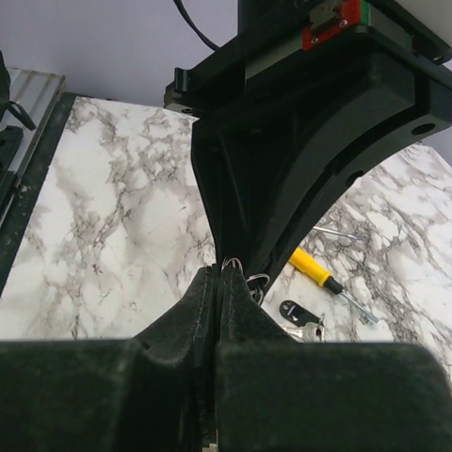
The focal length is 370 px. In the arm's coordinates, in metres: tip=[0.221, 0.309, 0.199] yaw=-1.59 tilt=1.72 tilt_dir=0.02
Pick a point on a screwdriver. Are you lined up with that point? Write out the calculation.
Screwdriver: pixel (305, 264)
Where the gripper would land if lowered vertically: (170, 442)
Offset right in the picture ~ 0.124 m
Offset up in the picture ~ 0.187 m
Picture right, in the arm's axes = (cos(yaw), sin(yaw)) = (cos(-1.59), sin(-1.59)) = (-0.019, -1.000)
Picture up, in the arm's axes = (-sin(yaw), cos(yaw)) = (1.000, -0.019)
Move = offset right * picture right + offset up * picture up = 0.124 * (-0.019, -1.000) + 0.187 * (1.000, -0.019) = (0.185, -0.128) m
New position = tip + move = (0.221, 0.309) + (0.185, -0.128) = (0.406, 0.181) m
Length of the move = sqrt(0.185**2 + (-0.128)**2) = 0.225 m
Lined up (within 0.02 m)? 0.225 >= 0.02, so no
